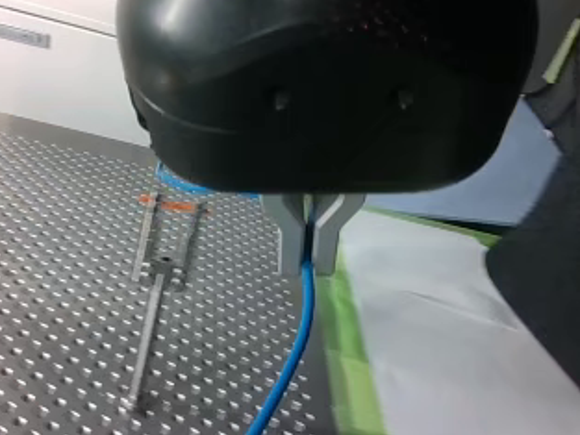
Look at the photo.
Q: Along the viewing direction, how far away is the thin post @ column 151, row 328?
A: 35.6 centimeters
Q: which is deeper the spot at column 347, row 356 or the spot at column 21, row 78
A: the spot at column 21, row 78
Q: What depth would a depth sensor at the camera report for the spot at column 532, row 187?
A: 98.3 centimeters
